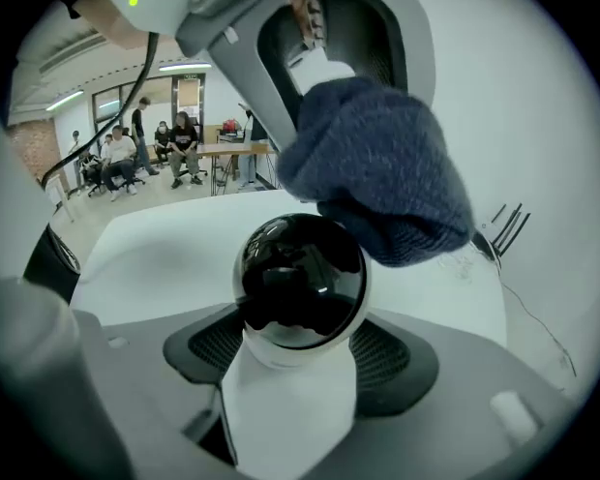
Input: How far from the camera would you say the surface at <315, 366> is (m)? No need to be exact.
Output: Estimated at 0.11 metres.
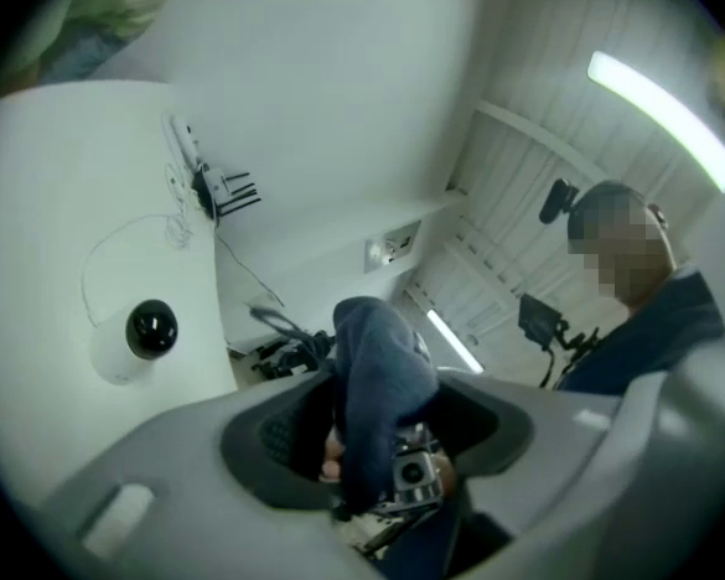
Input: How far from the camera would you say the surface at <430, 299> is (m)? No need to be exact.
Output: Estimated at 3.26 metres.
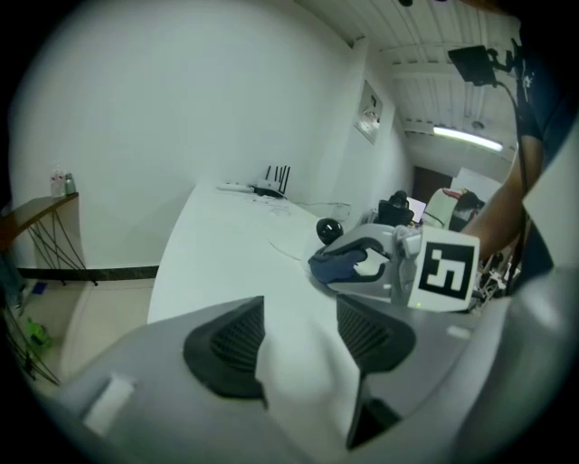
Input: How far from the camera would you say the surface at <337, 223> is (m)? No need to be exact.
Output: Estimated at 0.27 metres.
